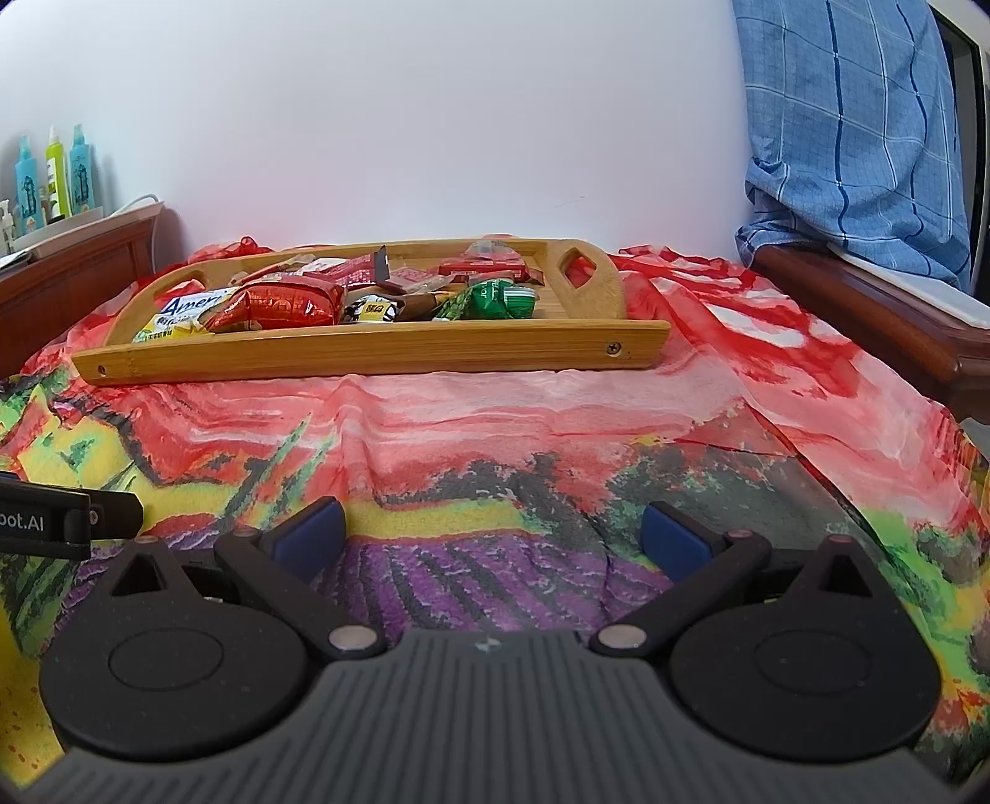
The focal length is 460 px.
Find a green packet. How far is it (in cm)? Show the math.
Position in the image: (489, 300)
Opposite edges: (449, 300), (537, 298)
Size in pixels = √((537 - 449)² + (300 - 298)²) = 88 px
True size ≈ 5.1 cm
Distance from the camera = focal length × true size / size in pixels = 460 × 5.1 / 88 = 26.7 cm
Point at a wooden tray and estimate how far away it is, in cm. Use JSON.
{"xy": [579, 328], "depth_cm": 22.8}
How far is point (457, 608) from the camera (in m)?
0.13
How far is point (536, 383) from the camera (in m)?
0.23
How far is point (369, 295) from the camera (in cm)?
27.6
